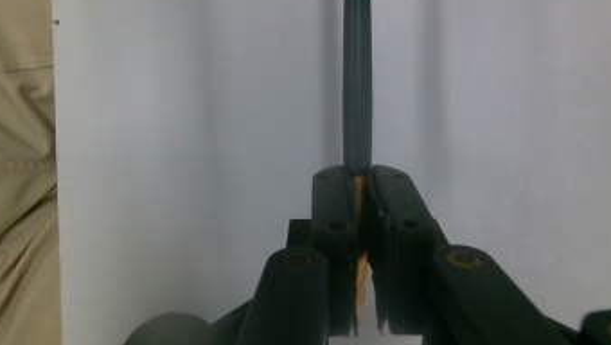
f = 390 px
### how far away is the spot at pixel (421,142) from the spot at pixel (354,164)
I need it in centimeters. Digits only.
5.8

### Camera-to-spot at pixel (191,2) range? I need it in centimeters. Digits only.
15.7

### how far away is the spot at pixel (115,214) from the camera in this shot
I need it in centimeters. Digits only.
16.0

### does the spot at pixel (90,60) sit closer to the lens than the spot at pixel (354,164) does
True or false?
false

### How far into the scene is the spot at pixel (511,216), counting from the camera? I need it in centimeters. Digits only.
13.9

